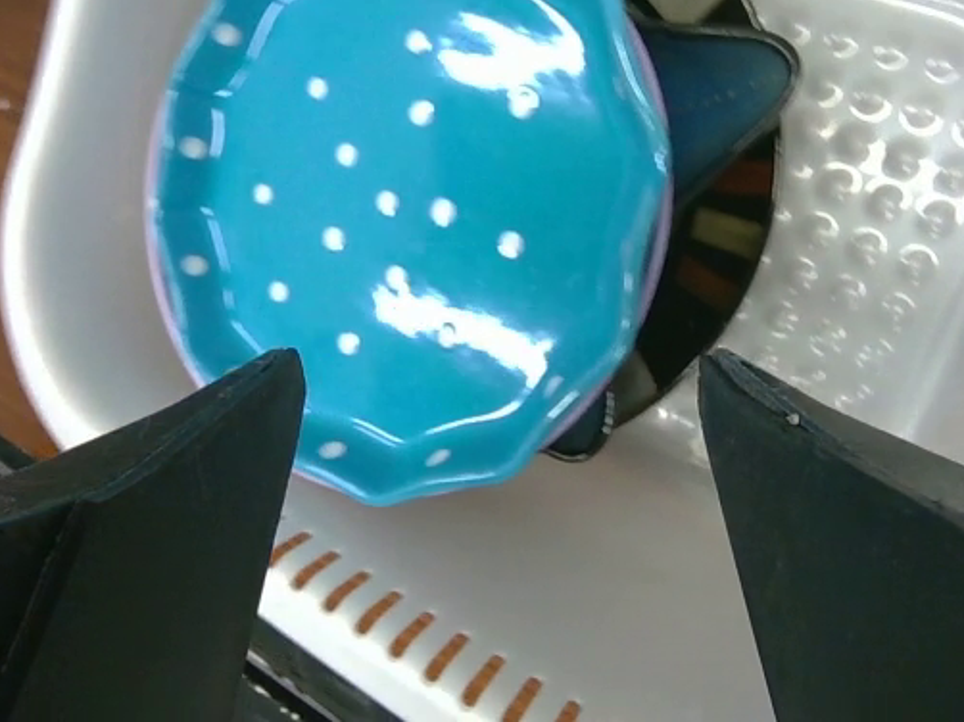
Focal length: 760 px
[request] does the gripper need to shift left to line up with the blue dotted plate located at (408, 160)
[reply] yes
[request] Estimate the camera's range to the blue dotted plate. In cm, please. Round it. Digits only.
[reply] 24
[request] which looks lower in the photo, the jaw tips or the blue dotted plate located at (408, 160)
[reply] the jaw tips
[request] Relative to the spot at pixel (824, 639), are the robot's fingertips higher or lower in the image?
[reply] higher
